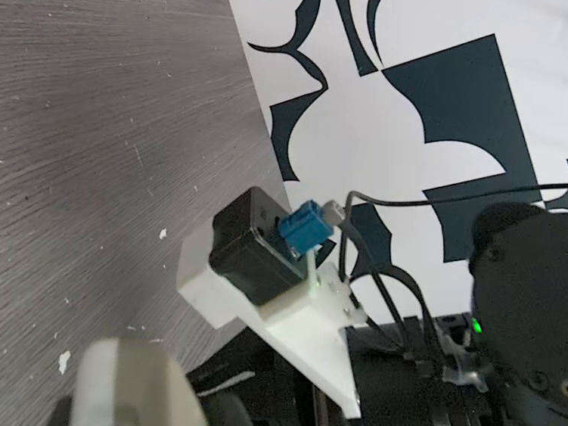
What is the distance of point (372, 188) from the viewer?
786 mm

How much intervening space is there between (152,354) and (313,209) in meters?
0.13

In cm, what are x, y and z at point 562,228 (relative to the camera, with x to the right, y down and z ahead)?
(8.0, 0.3, 18.7)

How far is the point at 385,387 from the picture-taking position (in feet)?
0.81

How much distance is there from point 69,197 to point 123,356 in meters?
0.22

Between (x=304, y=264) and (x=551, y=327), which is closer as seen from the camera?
(x=551, y=327)

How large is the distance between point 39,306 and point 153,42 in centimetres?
25.8

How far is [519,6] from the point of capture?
0.69m

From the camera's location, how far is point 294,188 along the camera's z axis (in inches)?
31.68

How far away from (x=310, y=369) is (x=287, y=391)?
0.03 metres

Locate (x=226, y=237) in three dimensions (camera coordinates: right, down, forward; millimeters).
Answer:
(-24, 9, 204)

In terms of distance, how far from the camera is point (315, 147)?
78.3 centimetres

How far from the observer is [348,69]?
0.74m

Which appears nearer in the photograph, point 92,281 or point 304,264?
point 304,264

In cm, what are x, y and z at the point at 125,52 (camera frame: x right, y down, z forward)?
(-12.0, -11.5, 36.5)

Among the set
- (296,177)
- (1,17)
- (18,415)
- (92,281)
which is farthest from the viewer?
(296,177)

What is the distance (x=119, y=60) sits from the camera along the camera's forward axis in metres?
0.36

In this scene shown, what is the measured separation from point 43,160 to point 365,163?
576 millimetres

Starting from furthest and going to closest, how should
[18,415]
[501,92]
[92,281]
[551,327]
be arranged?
[501,92]
[92,281]
[18,415]
[551,327]

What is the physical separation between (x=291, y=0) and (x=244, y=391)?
599mm

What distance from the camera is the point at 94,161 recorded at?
0.30 m

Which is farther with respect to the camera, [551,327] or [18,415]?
[18,415]

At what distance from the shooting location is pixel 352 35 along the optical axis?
2.400 ft
